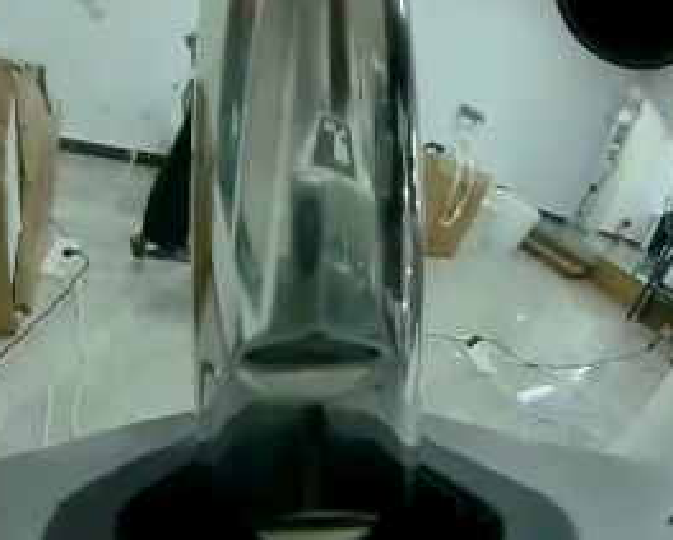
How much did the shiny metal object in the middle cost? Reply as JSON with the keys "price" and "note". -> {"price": null, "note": "The photo can't show what it cost."}
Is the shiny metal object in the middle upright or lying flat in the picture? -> It is upright in the picture.
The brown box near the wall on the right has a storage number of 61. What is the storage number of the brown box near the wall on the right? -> Storage number 61
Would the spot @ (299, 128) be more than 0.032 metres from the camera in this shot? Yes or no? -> yes
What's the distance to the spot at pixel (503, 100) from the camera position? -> 3.11 metres
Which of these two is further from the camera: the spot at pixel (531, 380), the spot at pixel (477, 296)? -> the spot at pixel (477, 296)
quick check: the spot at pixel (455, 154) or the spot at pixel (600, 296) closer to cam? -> the spot at pixel (455, 154)
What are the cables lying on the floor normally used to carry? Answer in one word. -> Electricity
